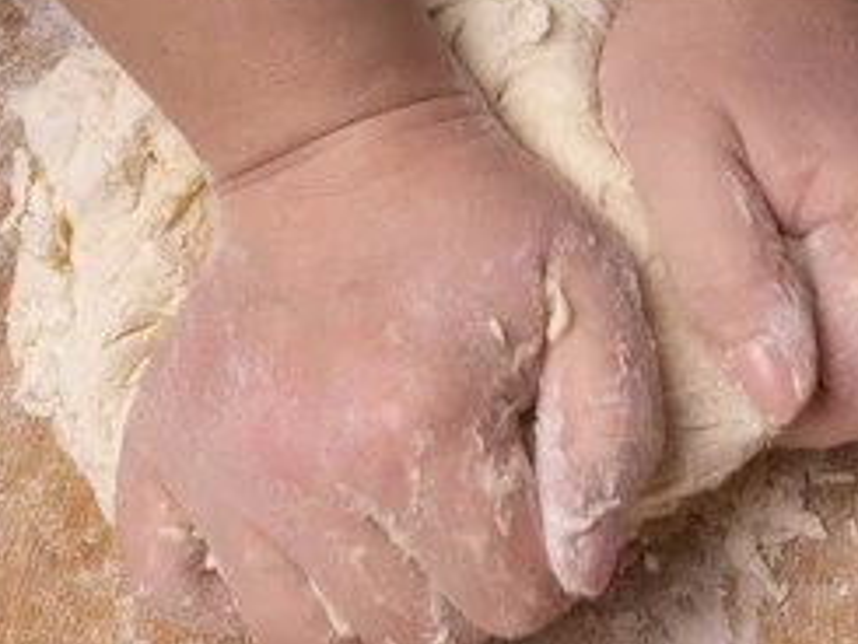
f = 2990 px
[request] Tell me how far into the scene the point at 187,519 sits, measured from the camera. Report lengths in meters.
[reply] 0.651 m
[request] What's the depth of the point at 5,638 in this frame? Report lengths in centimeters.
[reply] 68.9 cm
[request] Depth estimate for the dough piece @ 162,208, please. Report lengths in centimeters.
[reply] 69.5 cm
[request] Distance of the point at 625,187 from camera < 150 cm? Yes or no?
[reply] yes
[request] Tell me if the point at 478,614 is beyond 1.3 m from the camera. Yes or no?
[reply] no
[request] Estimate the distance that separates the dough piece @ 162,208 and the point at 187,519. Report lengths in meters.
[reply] 0.082 m
